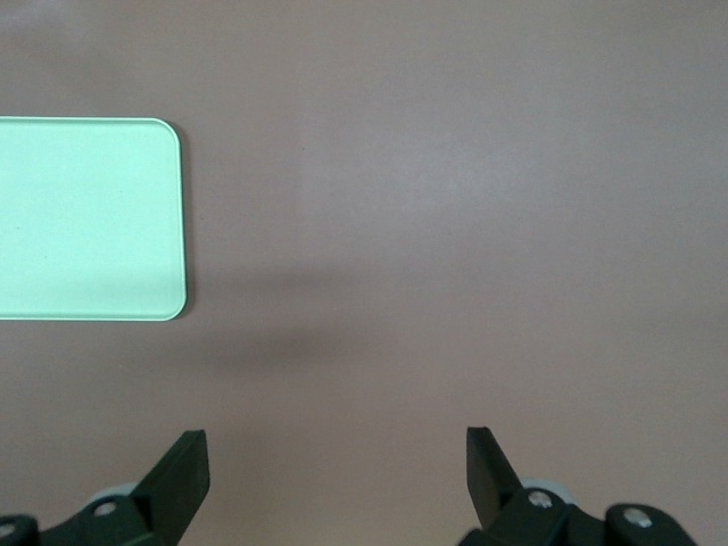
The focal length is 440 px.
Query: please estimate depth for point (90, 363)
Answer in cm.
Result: about 61.0 cm
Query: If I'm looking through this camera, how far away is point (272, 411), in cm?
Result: about 61.7 cm
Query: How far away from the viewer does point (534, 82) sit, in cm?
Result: about 56.0 cm
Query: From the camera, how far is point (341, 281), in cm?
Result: about 59.4 cm
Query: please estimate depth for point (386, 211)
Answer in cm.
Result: about 58.2 cm
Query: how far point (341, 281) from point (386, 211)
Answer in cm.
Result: about 11.1 cm
